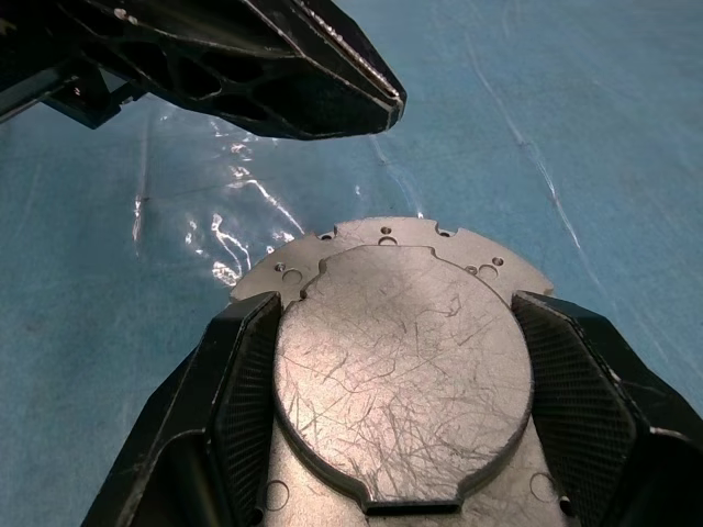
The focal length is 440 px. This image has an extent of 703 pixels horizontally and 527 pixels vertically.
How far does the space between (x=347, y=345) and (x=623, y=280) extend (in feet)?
0.397

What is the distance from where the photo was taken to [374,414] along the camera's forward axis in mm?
78

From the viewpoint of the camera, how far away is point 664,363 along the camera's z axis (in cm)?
13.6

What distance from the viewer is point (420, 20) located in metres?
0.261

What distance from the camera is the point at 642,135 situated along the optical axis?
205 mm

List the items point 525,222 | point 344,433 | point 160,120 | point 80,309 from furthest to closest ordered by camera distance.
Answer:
point 160,120 > point 525,222 > point 80,309 > point 344,433

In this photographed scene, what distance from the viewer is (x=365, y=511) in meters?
0.069

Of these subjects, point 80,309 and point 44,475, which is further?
point 80,309

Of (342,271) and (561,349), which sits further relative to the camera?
(342,271)

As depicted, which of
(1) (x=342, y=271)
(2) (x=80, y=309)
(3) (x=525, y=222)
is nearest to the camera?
(1) (x=342, y=271)

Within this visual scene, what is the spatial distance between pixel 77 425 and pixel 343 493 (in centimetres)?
8.9

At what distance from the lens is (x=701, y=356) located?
5.44 inches

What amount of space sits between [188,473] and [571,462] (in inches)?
2.43

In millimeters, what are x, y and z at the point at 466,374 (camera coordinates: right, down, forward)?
(23, 21, 83)

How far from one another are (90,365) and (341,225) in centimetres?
8.7

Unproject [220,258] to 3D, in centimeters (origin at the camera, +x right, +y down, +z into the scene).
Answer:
(-4.5, -0.3, 15.4)

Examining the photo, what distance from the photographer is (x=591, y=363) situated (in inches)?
2.73

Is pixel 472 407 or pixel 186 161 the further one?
pixel 186 161

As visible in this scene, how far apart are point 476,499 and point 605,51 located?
0.899 ft

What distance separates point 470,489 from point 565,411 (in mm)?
22

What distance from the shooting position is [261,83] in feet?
0.254

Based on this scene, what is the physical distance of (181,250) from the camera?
0.155 m

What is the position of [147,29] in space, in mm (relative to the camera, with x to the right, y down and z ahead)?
(-34, -40, 73)
